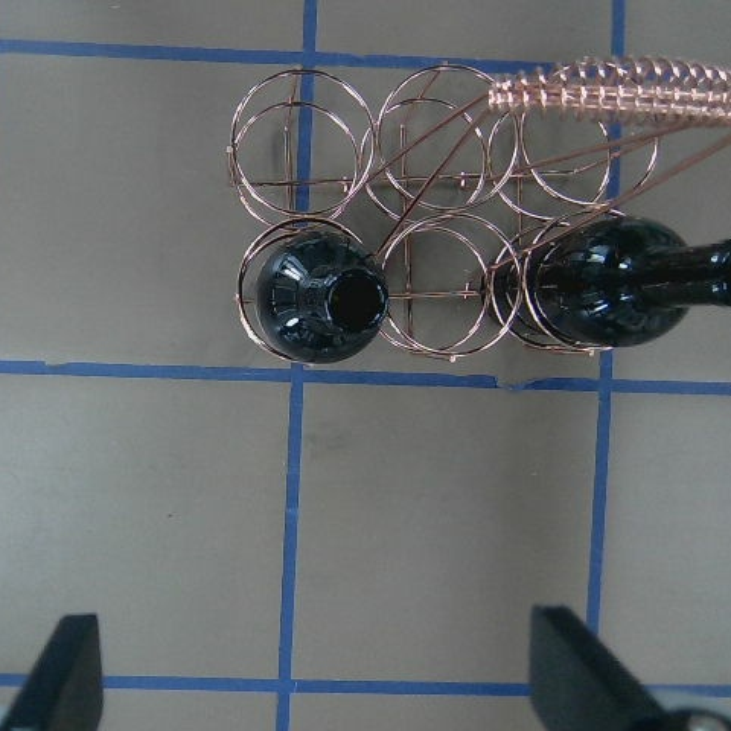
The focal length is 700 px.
Question: sideways move needed to align with the bottle at pixel (323,297)?
Answer: 1.4 cm right

Question: Find the gripper-frame vertical offset from the pointing axis to the bottle at pixel (323,297).
[A] 7.4 cm down
[B] 7.4 cm up
Answer: B

Question: Quick one: depth of the bottle at pixel (323,297)?
[A] 28.4 cm
[B] 43.6 cm
Answer: A

